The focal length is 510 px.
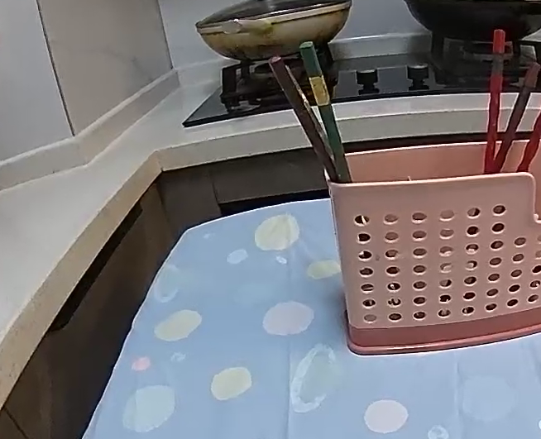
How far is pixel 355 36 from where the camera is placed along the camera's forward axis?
1.273 meters

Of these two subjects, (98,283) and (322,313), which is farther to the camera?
(98,283)

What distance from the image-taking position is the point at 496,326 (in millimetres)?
371

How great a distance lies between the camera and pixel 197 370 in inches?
16.10

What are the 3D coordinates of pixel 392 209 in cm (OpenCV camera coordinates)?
(8.0, -0.8, 33.1)

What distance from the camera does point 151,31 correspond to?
1.227m

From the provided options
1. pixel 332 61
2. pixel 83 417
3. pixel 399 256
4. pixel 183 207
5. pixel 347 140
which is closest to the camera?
pixel 399 256

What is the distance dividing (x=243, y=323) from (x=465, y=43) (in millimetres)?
828

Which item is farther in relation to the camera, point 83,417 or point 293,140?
point 293,140

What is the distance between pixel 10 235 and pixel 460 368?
0.603m

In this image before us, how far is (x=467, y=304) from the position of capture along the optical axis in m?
0.360

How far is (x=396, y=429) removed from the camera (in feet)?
1.030

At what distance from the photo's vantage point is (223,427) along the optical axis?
347mm

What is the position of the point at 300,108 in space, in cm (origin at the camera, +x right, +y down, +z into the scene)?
(1.6, -6.7, 30.0)

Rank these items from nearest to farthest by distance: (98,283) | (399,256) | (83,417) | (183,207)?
1. (399,256)
2. (83,417)
3. (98,283)
4. (183,207)

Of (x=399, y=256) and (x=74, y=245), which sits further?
(x=74, y=245)

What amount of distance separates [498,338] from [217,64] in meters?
1.154

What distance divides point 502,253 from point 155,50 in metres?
1.122

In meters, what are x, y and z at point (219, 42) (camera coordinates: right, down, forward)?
(-0.108, -0.356, 0.973)

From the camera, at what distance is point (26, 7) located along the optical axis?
74.5 cm

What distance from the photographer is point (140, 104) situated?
3.618 ft

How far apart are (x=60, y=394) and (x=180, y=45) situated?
1069mm

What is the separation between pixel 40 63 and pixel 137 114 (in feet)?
1.031
